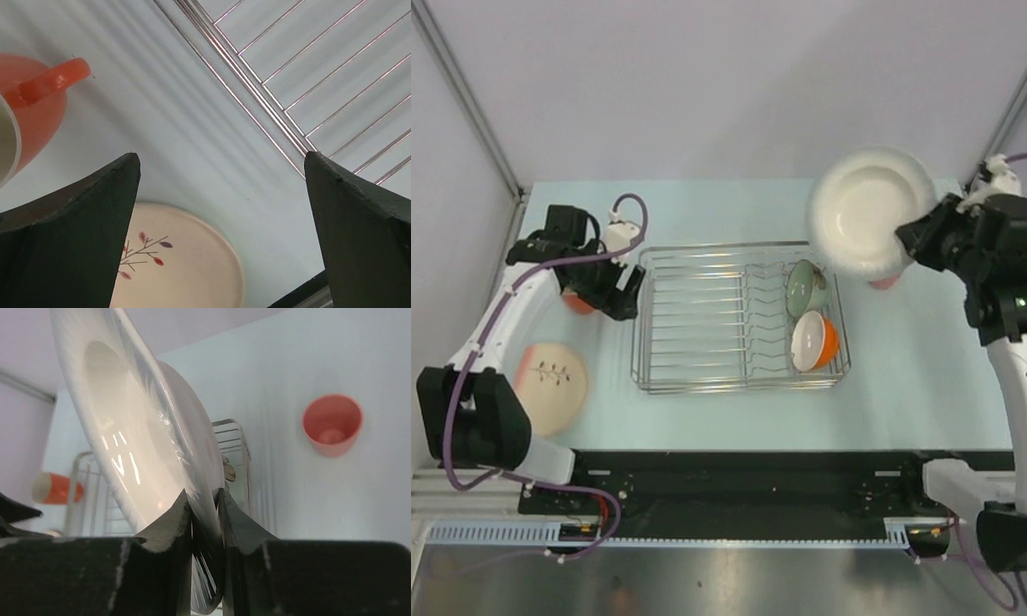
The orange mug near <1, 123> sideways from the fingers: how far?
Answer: The arm's lateral step to align the jaws with the orange mug near <1, 123> is 18.0 cm to the left.
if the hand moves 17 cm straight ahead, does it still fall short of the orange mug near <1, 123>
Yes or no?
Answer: No
